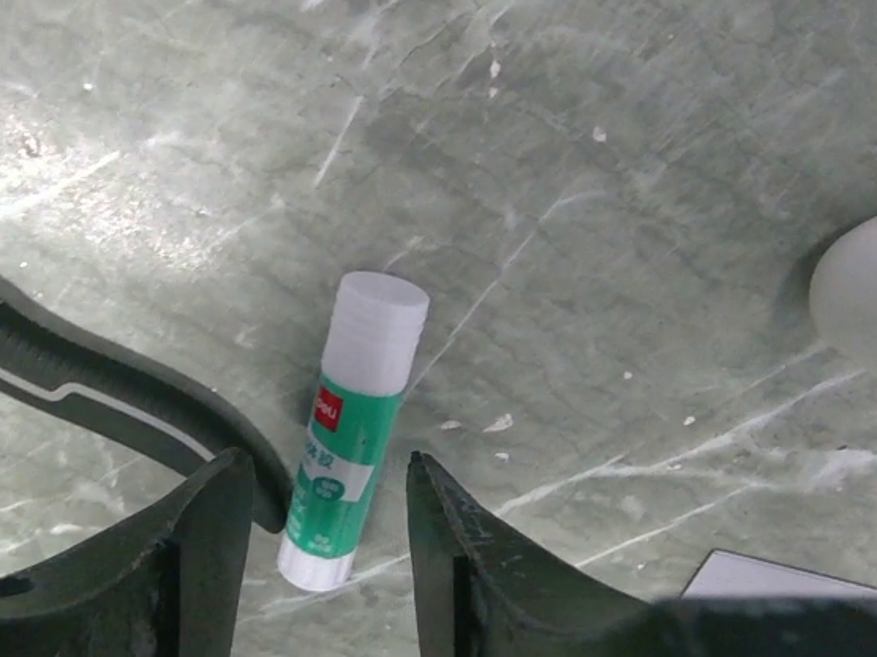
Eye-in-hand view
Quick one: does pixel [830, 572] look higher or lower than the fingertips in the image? Pixel [830, 572] is lower in the image.
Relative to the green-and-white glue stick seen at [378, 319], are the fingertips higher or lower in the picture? The fingertips are lower in the picture.
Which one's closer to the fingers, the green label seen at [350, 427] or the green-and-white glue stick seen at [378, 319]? The answer is the green label.
